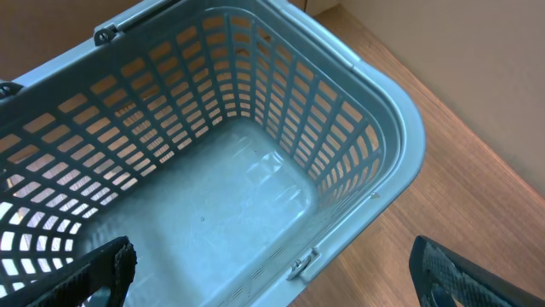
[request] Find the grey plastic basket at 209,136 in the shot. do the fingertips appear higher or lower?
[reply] lower
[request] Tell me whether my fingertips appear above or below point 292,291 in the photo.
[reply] above
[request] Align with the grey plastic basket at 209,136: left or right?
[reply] left
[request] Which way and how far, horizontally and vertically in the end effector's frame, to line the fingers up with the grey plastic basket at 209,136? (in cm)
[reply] left by 11.5 cm and down by 11.7 cm
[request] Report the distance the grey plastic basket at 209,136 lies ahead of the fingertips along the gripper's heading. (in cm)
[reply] 38.6 cm
